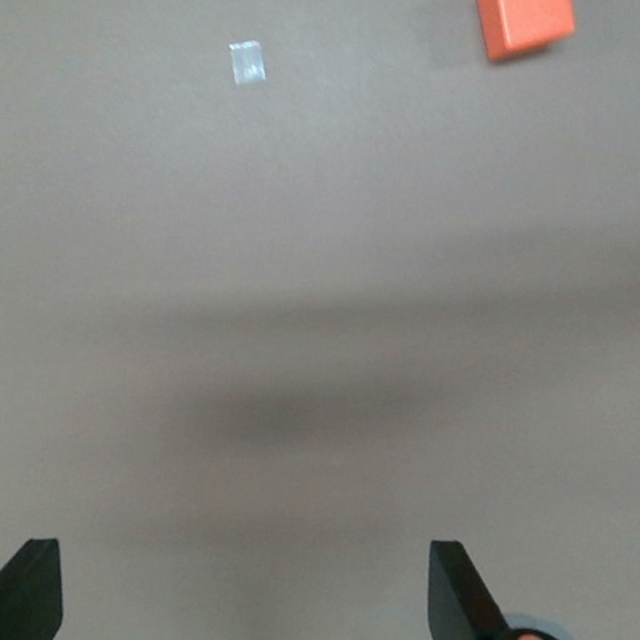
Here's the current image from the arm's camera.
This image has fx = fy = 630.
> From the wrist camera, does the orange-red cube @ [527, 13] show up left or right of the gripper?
Compared with the jaws, the orange-red cube @ [527, 13] is off to the right.
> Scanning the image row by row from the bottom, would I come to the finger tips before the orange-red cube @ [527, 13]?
Yes.
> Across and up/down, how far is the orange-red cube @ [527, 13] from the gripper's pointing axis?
Aligning the claw with the orange-red cube @ [527, 13] in the gripper's own frame takes 180 mm right and 252 mm up.
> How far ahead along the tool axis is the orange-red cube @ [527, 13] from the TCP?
The remaining forward travel before the fingers are even with the orange-red cube @ [527, 13] is 297 mm.
